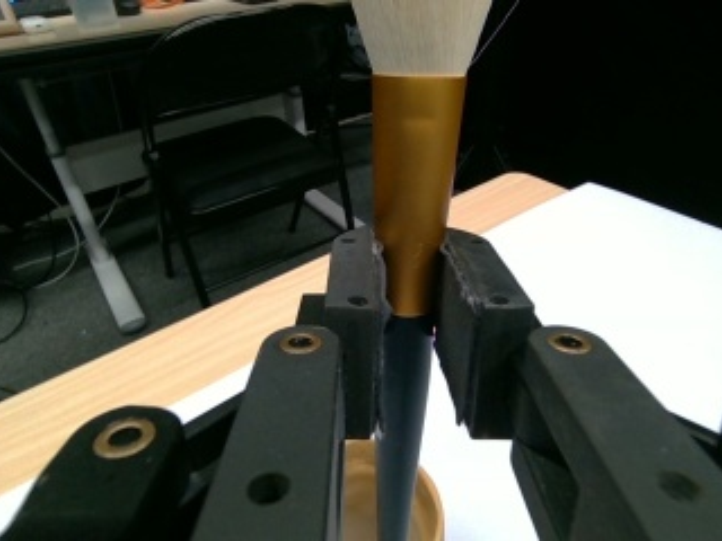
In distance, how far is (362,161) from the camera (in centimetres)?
200.9

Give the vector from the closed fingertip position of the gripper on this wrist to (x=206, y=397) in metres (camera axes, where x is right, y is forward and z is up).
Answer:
(-0.114, 0.210, -0.076)

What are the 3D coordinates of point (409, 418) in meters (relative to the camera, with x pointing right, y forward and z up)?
(0.011, 0.106, -0.032)

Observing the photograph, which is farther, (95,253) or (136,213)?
(136,213)

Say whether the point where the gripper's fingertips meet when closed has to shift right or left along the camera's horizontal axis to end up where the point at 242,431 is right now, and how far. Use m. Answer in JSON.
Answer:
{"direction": "left", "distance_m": 0.026}

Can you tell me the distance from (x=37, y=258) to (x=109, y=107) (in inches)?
22.89

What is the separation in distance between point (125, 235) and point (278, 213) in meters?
0.518

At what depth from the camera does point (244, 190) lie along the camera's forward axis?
1052 millimetres

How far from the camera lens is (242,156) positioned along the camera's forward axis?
113.5 centimetres

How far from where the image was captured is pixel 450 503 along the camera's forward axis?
0.260 metres

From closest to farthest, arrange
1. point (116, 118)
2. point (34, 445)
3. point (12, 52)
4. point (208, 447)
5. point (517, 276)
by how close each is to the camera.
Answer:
1. point (208, 447)
2. point (34, 445)
3. point (517, 276)
4. point (12, 52)
5. point (116, 118)

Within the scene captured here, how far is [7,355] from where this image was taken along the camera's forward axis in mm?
1259

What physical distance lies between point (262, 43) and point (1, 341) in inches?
41.43

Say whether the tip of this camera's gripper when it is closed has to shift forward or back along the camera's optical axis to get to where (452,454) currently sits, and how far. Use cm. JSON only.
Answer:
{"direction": "forward", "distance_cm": 17.1}

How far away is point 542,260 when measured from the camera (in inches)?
17.04

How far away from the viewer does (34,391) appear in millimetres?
365

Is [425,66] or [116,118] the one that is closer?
[425,66]

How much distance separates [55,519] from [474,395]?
0.058m

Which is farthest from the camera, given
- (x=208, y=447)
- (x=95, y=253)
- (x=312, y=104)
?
(x=312, y=104)

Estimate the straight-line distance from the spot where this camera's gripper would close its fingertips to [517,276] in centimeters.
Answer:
32.3

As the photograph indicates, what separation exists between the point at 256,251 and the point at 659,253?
129.1 centimetres

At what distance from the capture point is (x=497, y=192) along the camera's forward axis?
22.53 inches

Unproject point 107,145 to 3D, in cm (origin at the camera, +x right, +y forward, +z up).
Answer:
(-69.1, 135.0, 34.2)

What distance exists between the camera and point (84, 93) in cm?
130.0

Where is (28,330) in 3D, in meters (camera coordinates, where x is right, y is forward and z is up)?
(-0.892, 1.331, -0.161)

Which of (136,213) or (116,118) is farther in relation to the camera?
(136,213)

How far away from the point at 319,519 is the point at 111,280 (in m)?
1.565
